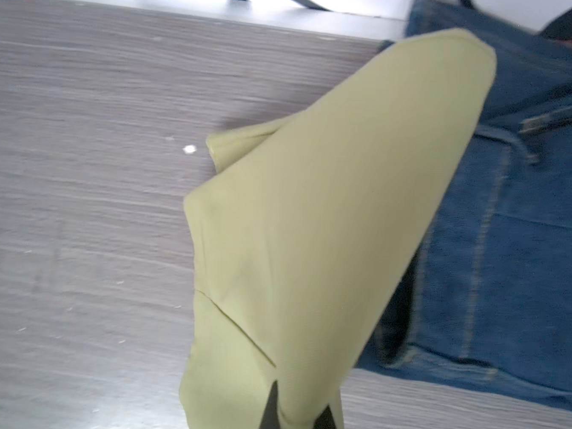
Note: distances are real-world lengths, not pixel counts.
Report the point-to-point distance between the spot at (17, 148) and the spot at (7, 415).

219 mm.

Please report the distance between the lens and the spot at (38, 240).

264 mm.

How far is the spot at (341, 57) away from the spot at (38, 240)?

304 mm.

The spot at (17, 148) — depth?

276 mm.

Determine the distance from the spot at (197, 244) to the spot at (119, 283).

77 mm.

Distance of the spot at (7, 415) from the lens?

251 mm.

